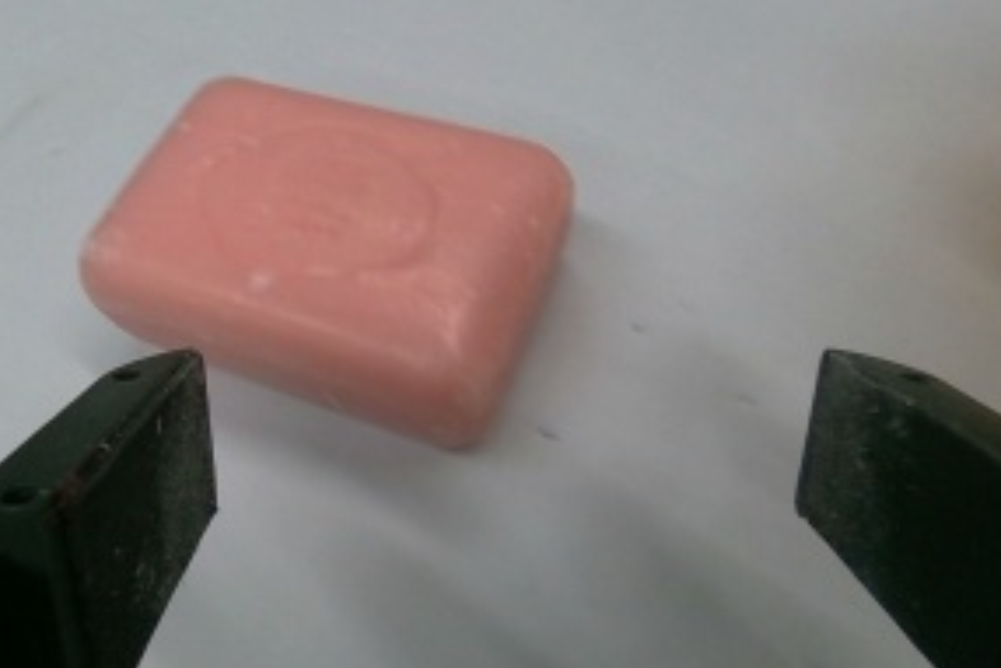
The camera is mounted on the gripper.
What's the actual width across the pink soap bar? Tell me briefly.
Answer:
Maybe 2.1 inches.
How long is the pink soap bar please? Tell me briefly.
Answer:
It's about 3.0 inches long.
